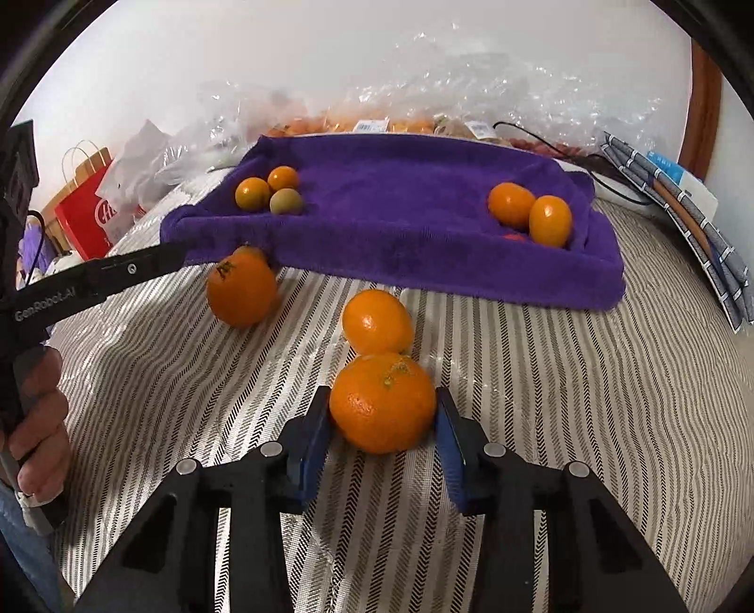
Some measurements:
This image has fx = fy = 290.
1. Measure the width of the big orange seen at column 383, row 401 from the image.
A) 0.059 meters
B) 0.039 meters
B
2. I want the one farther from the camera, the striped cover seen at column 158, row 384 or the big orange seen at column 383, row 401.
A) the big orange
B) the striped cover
B
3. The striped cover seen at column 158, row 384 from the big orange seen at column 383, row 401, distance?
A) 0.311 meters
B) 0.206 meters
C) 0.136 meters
C
